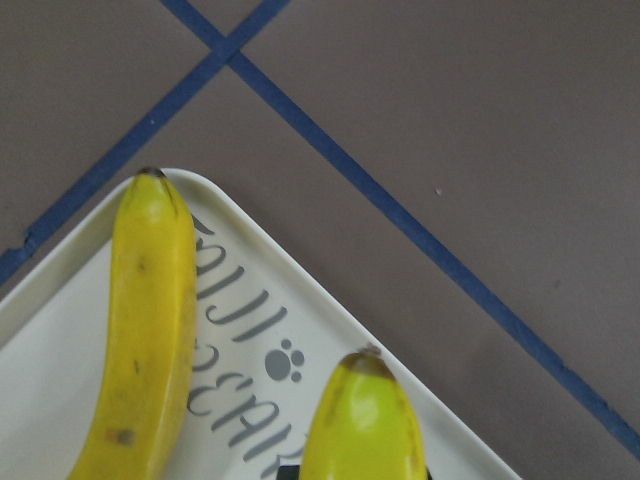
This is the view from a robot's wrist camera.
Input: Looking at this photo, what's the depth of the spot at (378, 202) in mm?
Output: about 238 millimeters
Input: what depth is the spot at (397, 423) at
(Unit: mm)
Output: about 129 millimeters
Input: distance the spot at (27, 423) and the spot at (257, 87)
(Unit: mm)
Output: about 192 millimeters
